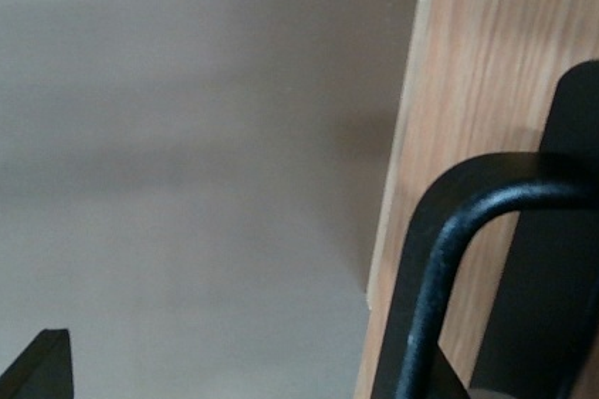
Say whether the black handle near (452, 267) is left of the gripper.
no

